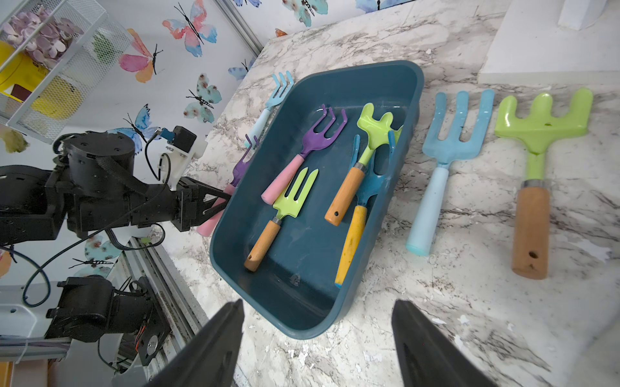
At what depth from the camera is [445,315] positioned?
22.0 centimetres

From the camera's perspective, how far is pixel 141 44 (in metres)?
0.581

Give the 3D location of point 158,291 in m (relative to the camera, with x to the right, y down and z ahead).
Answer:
(-0.343, 0.209, 0.487)

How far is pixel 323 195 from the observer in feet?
1.160

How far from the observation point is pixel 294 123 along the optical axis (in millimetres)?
411

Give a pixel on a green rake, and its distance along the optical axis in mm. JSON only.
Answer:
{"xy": [371, 131], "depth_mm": 316}

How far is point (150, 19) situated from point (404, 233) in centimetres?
79.1

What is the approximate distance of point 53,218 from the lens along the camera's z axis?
0.236 meters

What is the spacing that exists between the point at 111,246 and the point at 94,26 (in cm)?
52.4

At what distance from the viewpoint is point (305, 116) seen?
1.393 ft

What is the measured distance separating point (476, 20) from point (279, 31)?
1.832ft

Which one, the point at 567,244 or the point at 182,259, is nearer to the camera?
the point at 567,244

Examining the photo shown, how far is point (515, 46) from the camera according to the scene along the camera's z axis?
0.281 metres

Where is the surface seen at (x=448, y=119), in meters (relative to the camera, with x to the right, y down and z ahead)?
(0.192, -0.095, 0.304)

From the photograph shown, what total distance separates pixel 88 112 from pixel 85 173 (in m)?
0.469

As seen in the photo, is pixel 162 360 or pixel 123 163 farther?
pixel 162 360

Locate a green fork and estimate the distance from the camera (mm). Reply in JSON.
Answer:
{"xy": [294, 197], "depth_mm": 374}

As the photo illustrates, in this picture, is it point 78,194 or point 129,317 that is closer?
point 78,194

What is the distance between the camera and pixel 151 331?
1.382ft
